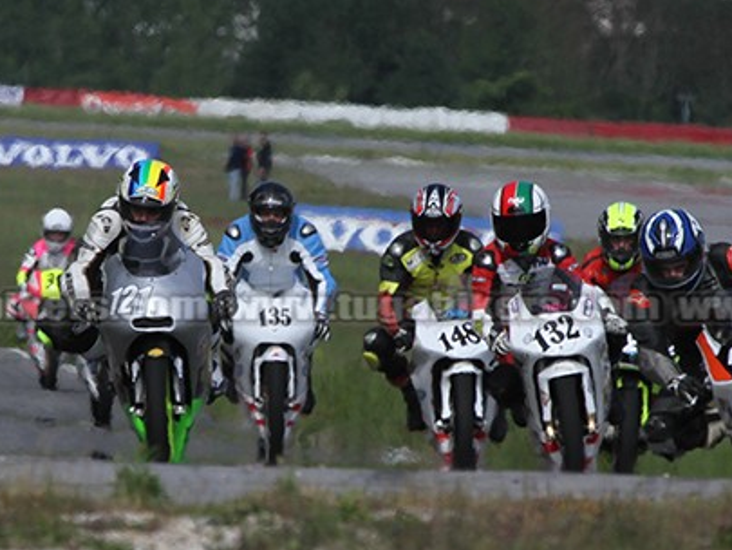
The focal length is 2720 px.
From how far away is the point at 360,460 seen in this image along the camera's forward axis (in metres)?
20.2

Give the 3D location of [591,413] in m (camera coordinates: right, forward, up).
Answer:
(1.36, 16.45, -0.83)

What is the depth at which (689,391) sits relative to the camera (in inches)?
645

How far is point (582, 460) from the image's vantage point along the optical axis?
16367 mm

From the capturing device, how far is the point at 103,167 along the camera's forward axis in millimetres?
61295

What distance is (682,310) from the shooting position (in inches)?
649

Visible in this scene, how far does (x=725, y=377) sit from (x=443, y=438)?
1.79 meters

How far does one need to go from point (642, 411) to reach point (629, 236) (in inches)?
43.4

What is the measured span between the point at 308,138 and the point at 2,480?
61.7 metres

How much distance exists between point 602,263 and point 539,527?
147 inches

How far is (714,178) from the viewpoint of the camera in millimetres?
65795

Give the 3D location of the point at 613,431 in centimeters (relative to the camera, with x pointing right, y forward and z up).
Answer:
(152, 1683, -96)

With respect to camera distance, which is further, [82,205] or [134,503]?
[82,205]

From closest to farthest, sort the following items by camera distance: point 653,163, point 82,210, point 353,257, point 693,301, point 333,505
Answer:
point 333,505 < point 693,301 < point 353,257 < point 82,210 < point 653,163

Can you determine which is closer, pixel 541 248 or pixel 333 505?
pixel 333 505

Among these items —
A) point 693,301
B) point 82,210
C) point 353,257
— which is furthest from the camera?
point 82,210

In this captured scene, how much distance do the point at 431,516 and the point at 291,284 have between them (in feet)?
12.6

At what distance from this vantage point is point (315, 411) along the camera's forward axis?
2299cm

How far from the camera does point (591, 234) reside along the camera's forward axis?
48466mm

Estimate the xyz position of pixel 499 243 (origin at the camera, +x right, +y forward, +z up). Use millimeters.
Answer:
(839, 17162, 198)

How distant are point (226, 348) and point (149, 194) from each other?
3.62 ft

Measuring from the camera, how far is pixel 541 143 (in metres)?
78.2

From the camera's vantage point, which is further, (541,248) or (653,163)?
(653,163)
